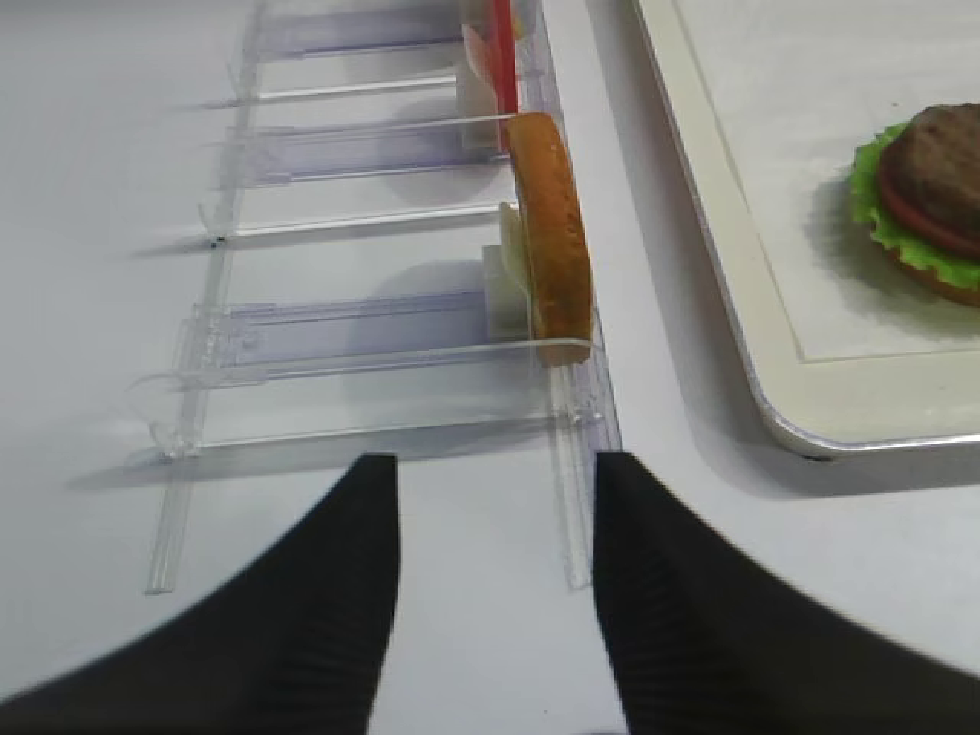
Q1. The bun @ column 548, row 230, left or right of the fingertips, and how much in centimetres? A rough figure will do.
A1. 2 centimeters to the right

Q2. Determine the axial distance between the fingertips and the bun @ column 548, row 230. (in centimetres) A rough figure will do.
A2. 17 centimeters

